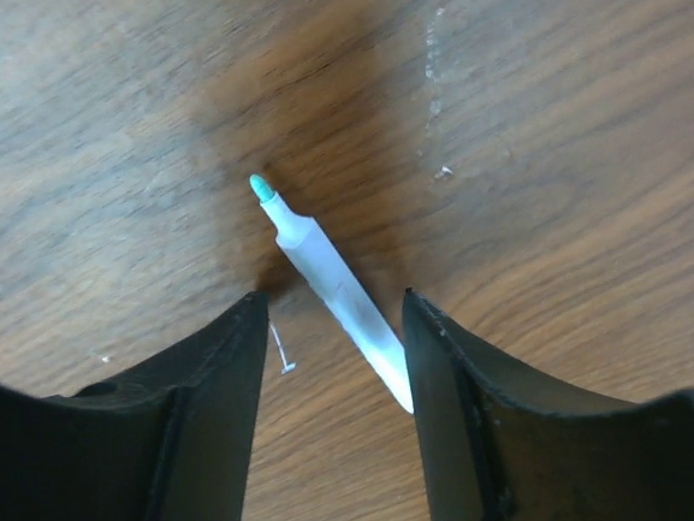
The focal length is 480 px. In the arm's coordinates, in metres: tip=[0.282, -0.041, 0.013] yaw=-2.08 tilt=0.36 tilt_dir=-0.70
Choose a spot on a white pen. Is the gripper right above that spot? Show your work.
White pen: at (302, 240)
Going straight down, the gripper lands at: (333, 295)
Offset right in the image ≈ -0.009 m
Offset up in the image ≈ 0.022 m
Image right, in the arm's axes = (cos(yaw), sin(yaw)) = (cos(-2.08), sin(-2.08)) = (-0.487, -0.873)
Image up, in the arm's axes = (-sin(yaw), cos(yaw)) = (0.873, -0.487)
Move = offset right × image right + offset up × image up = -0.009 × (-0.487, -0.873) + 0.022 × (0.873, -0.487) = (0.024, -0.003) m
New position = tip + move = (0.282, -0.041) + (0.024, -0.003) = (0.306, -0.044) m
Distance to move = √(0.024² + (-0.003)²) = 0.024 m
Lined up (within 0.02 m)? 0.024 ≥ 0.02, so no
